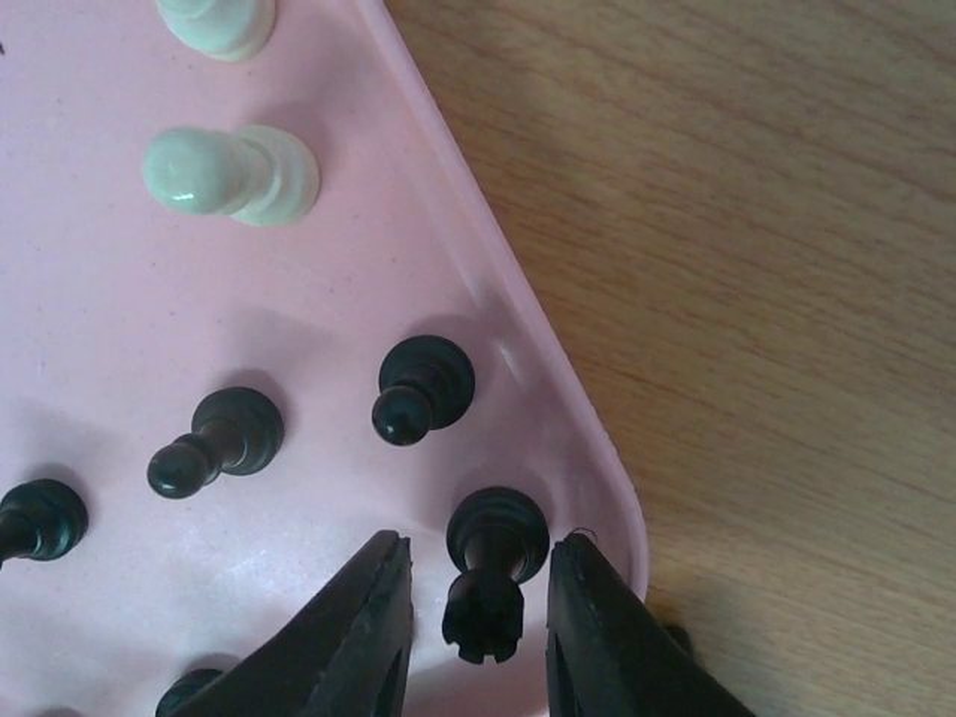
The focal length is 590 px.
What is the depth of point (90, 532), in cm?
11.4
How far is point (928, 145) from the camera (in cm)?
8.5
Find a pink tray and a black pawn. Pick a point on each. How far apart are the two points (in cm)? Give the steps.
Pink tray: at (141, 306), depth: about 10.2 cm
Black pawn: at (236, 433), depth: about 9.6 cm
Gap in the image plane: about 2.9 cm
Depth gap = 10.2 - 9.6 = 0.6 cm
Distance = sqrt(gap in the image plane^2 + depth gap^2) = sqrt(2.9^2 + 0.6^2) = 3.0 cm
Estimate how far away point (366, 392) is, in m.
0.10
